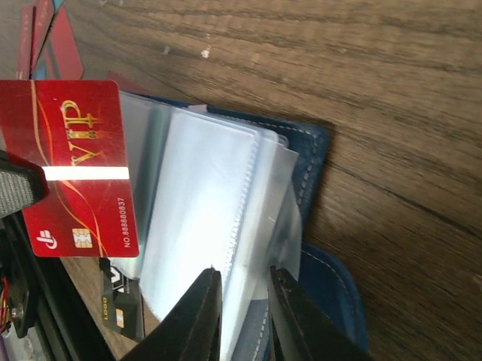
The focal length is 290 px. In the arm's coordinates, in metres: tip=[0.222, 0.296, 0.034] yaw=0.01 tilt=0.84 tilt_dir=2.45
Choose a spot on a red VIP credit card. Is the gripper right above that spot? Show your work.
Red VIP credit card: pixel (61, 127)
Where the gripper would land: (264, 279)
Gap right in the image ≈ -0.078 m
Gap up in the image ≈ 0.059 m
Image right, in the arm's axes = (cos(yaw), sin(yaw)) = (cos(0.01), sin(0.01)) = (1.000, 0.010)
Image up, in the arm's axes = (-sin(yaw), cos(yaw)) = (-0.010, 1.000)
Move = gap right × image right + gap up × image up = -0.078 × (1.000, 0.010) + 0.059 × (-0.010, 1.000) = (-0.079, 0.058) m
New position = tip + move = (0.222, 0.296) + (-0.079, 0.058) = (0.143, 0.354) m
Distance to move = √((-0.079)² + 0.058²) = 0.098 m
Lined up (within 0.02 m)? 0.098 ≥ 0.02, so no
